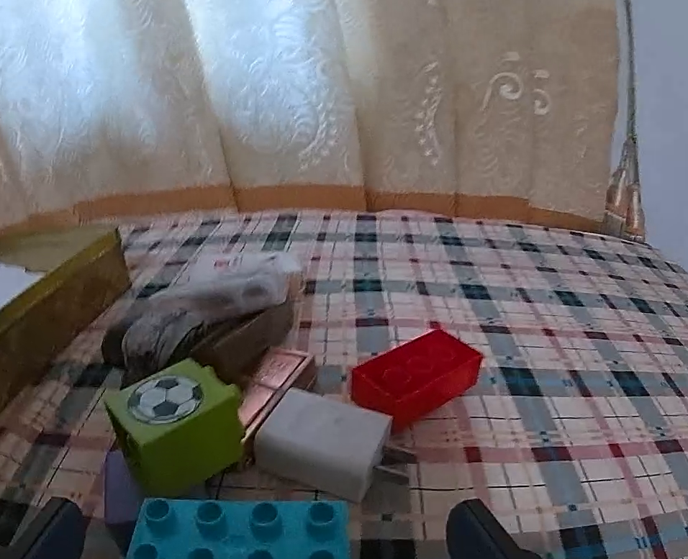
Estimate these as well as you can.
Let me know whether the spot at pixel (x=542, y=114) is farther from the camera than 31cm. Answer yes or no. yes
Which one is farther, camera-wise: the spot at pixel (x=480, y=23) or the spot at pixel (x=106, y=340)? the spot at pixel (x=480, y=23)
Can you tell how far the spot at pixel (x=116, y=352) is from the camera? approx. 18.3cm
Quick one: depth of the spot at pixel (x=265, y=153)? approx. 47.6cm
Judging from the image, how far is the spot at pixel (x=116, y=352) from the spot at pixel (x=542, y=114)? approx. 47.5cm
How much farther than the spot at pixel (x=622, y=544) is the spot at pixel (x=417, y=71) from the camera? approx. 29.5cm
